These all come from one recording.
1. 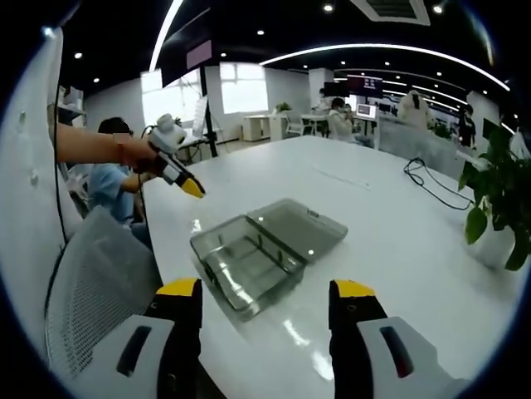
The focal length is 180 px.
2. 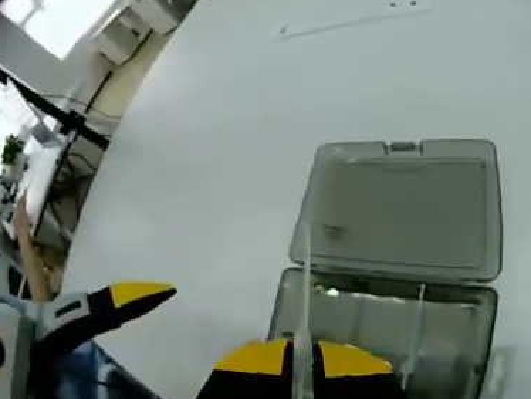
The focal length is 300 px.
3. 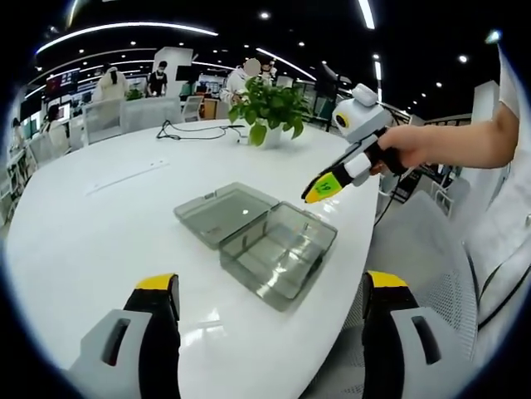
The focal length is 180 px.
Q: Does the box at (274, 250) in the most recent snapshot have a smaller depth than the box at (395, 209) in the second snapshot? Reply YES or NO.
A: NO
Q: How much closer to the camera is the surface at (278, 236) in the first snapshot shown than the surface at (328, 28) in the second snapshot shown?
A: 11.2 cm
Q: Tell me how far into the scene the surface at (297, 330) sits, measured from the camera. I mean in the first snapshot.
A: 17.7 cm
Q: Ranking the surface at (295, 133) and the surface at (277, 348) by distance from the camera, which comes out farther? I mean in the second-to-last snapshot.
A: the surface at (295, 133)
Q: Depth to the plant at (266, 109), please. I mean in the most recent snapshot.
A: 61.7 cm
